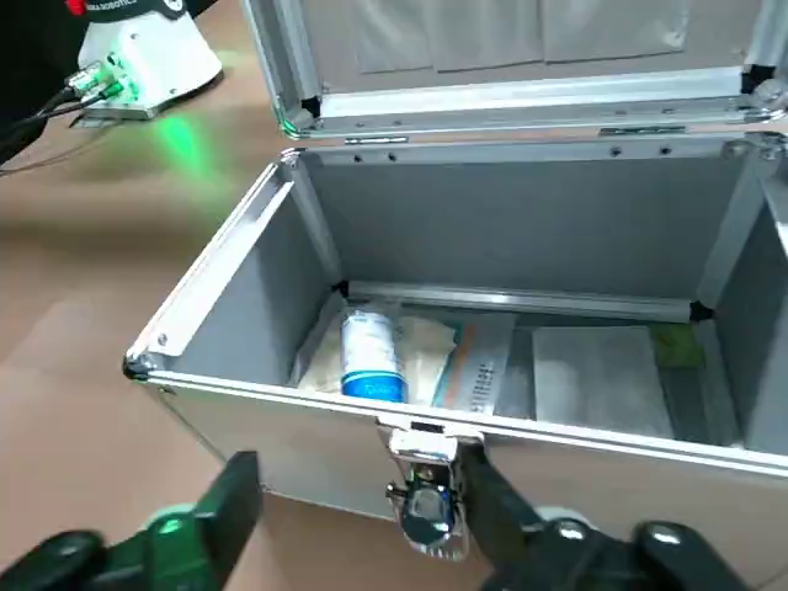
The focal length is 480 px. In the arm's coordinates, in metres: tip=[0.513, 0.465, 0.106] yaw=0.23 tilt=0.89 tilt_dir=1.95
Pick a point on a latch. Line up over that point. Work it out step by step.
Latch: at (427, 504)
Going straight down, the gripper lands at: (418, 552)
Gap right in the image: about 0.018 m
Gap up in the image: about -0.014 m (measured parallel to the ground, though from here the point appears above the landing spot)
Image right, in the arm's axes = (cos(yaw), sin(yaw)) = (cos(0.23), sin(0.23)) = (0.974, 0.228)
Image up, in the arm's axes = (-sin(yaw), cos(yaw)) = (-0.228, 0.974)
Move = gap right * image right + gap up * image up = 0.018 * (0.974, 0.228) + (-0.014) * (-0.228, 0.974) = (0.021, -0.010) m
Goal = tip + move = (0.513, 0.465) + (0.021, -0.010) = (0.534, 0.455) m
Distance to move = sqrt(0.021^2 + (-0.010)^2) = 0.023 m
Already lined up (within 0.02 m)? 0.023 >= 0.02, so no
